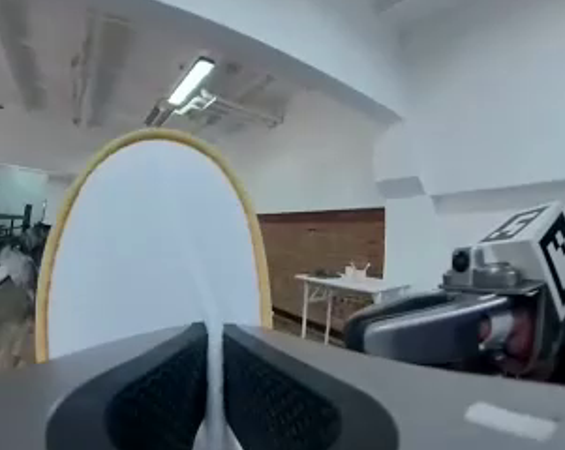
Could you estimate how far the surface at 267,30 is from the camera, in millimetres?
approximately 1399mm
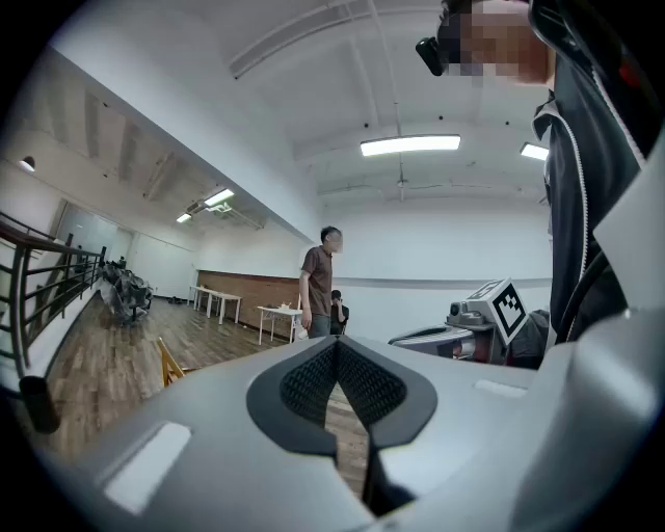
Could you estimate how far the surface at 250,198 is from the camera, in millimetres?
approximately 1735mm
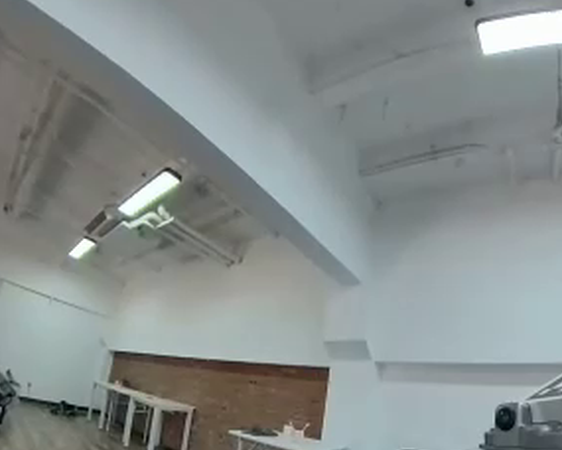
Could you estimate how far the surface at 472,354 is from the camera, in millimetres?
approximately 1750mm
